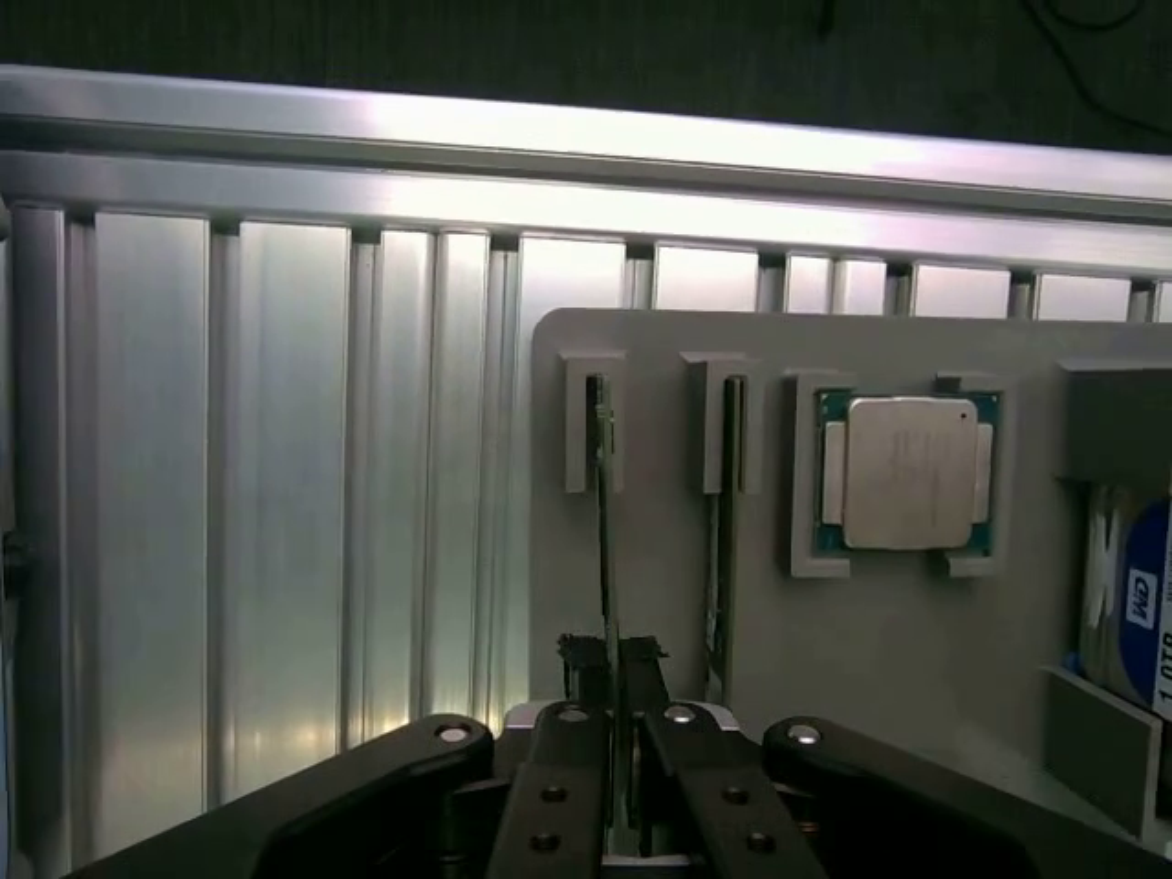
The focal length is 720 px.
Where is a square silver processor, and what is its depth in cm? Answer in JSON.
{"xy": [909, 475], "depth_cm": 20.0}
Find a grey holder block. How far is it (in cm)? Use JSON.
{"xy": [583, 365], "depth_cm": 19.1}
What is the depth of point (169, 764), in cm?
21.6
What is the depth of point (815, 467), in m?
0.203
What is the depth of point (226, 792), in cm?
21.8
